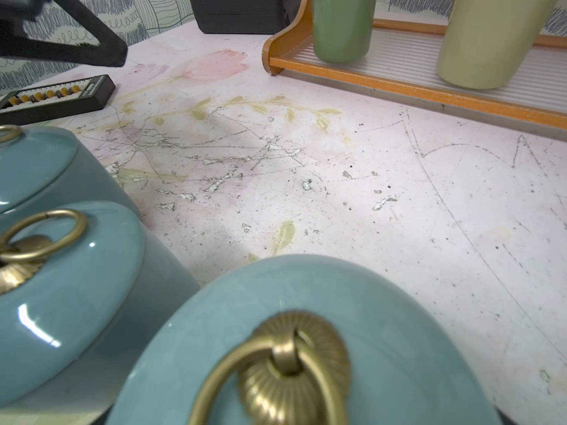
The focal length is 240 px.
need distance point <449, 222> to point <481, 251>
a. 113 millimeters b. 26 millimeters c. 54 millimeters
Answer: b
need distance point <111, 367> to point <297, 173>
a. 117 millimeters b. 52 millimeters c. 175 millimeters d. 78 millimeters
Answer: c
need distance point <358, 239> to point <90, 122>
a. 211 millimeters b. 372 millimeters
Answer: b
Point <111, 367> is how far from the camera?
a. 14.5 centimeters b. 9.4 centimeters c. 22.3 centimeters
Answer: b
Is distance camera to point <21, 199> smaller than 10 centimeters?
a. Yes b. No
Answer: b
